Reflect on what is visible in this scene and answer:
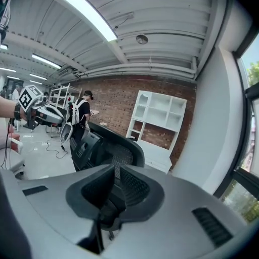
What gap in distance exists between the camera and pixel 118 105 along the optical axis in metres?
2.110

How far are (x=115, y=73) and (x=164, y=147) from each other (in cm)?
246.3

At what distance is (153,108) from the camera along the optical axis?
4.967 ft

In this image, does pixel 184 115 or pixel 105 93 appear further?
pixel 105 93

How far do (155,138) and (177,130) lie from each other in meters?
0.553

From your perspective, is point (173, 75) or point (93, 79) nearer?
point (173, 75)

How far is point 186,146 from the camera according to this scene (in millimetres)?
1468

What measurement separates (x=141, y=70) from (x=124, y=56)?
0.629 metres

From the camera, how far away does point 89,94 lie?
1.443 metres

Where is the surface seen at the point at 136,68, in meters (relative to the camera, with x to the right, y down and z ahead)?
(0.204, -1.502, 1.617)

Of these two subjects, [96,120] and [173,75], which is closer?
[173,75]

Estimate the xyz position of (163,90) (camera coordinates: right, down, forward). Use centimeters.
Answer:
(85.1, -93.7, 169.2)

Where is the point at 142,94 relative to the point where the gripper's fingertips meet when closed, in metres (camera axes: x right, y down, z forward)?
(0.327, -0.803, 1.459)

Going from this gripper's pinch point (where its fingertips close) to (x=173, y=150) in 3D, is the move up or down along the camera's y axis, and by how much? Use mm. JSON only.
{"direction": "down", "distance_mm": 431}

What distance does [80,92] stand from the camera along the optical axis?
2608mm

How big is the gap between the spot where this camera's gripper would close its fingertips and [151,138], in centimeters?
181.6

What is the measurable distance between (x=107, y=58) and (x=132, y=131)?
2343mm

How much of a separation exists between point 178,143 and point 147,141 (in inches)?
27.81

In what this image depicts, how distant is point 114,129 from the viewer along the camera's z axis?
2.165m

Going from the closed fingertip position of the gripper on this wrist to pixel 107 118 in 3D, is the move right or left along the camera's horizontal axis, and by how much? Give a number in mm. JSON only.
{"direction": "left", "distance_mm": 642}

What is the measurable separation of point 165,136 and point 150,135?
339 mm

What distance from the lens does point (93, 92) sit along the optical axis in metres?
2.452

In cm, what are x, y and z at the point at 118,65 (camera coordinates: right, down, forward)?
(-22.6, -165.3, 160.2)

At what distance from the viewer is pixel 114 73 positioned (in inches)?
77.60

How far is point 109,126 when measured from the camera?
7.244 ft
